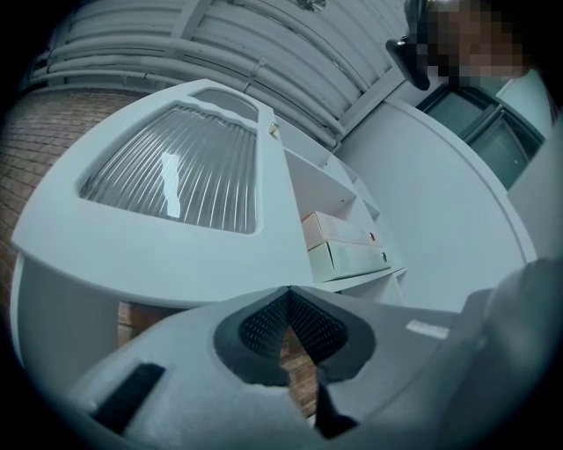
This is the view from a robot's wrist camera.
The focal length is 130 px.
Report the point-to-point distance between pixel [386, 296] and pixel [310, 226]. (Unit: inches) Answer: 15.4 inches
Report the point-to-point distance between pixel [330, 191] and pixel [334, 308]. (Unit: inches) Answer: 17.9 inches
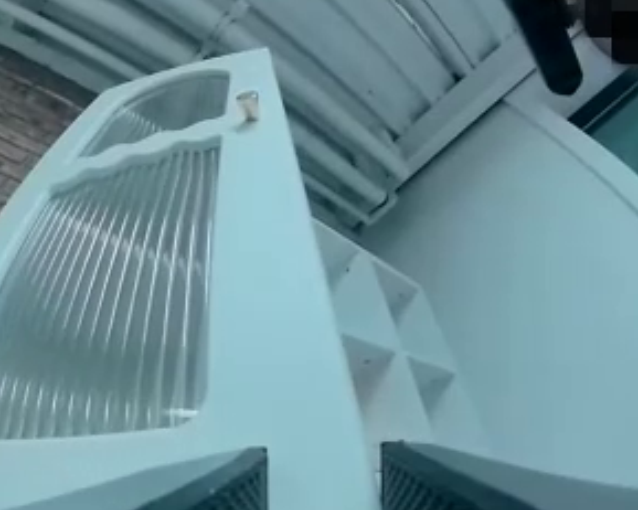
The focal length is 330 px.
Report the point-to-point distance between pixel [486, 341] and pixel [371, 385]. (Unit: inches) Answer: 26.1 inches
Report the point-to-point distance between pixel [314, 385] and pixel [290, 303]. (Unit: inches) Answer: 1.3 inches
